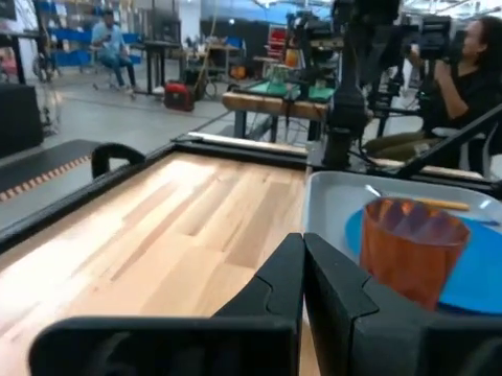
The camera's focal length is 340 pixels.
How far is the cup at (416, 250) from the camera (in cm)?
27.5
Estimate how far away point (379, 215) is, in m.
0.330
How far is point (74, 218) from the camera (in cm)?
47.0
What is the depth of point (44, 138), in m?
3.359
